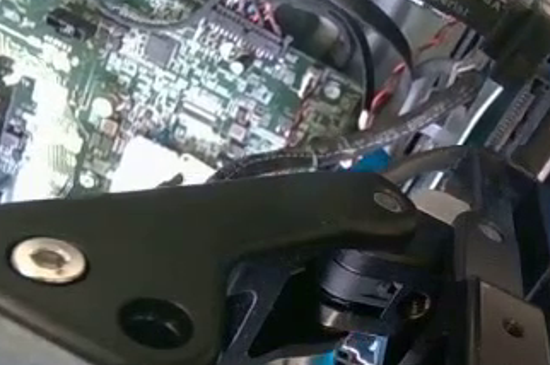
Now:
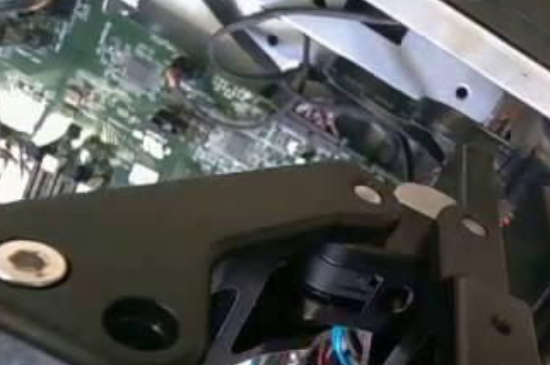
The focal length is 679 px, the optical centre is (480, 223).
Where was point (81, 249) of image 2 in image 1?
on the gripper
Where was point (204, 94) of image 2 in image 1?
out of view
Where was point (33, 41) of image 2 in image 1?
out of view
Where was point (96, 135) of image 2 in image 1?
out of view
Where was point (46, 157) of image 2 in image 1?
out of view
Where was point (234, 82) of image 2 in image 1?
out of view
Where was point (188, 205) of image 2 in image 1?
on the gripper
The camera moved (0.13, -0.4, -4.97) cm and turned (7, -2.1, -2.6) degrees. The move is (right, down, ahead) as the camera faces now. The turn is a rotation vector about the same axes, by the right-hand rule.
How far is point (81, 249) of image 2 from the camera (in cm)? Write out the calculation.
In image 1: it moves with the camera, so can't triangulate
Depth ≈ 7.3 cm
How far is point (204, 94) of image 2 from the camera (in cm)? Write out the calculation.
In image 1: out of view, so can't triangulate
Depth ≈ 34.3 cm
